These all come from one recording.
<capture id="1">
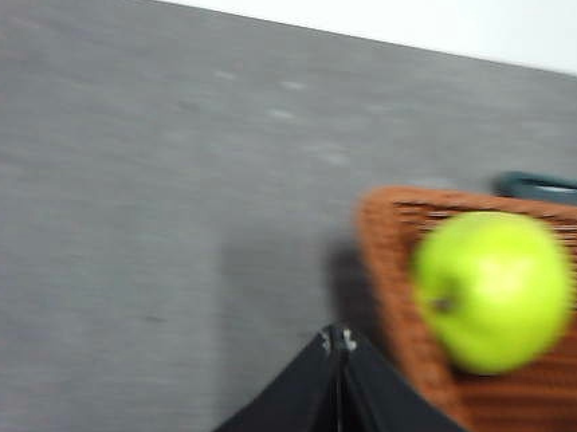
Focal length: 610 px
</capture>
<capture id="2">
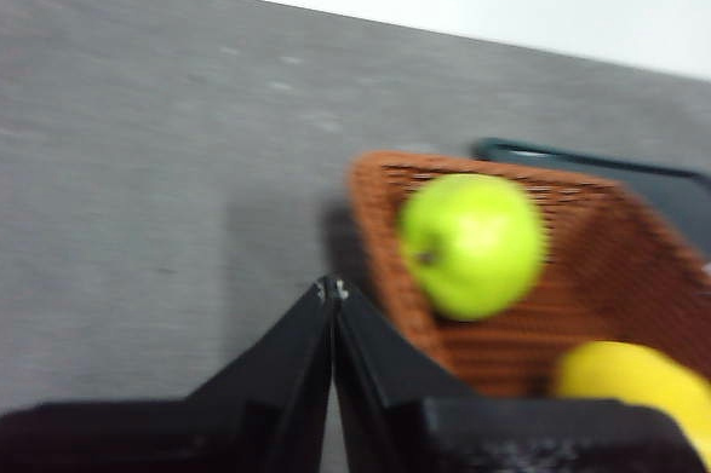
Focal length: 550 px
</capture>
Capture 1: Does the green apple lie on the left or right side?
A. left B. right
B. right
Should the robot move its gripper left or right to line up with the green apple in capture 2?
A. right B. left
A. right
